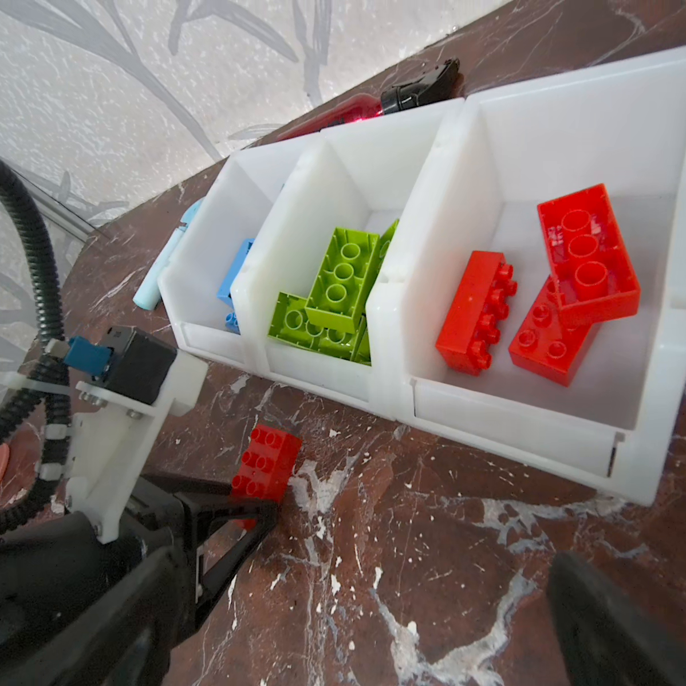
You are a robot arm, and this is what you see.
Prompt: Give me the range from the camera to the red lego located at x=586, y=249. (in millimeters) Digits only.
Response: 193

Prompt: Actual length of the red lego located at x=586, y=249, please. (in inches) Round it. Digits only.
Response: 3

